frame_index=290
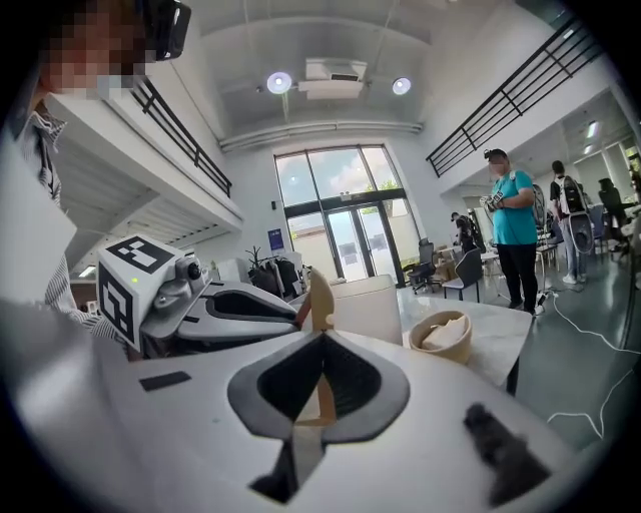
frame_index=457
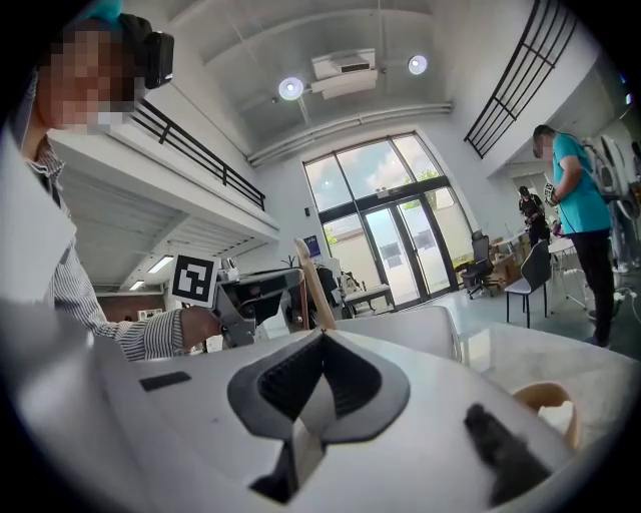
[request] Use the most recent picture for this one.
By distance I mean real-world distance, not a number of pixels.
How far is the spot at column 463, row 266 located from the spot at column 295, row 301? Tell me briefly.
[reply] Best guess: 363 cm.
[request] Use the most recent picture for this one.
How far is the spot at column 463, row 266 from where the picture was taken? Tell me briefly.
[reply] About 264 cm.
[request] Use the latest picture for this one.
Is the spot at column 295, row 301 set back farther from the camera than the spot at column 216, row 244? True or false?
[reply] false
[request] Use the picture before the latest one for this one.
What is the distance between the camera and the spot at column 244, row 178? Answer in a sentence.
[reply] Its depth is about 355 cm.
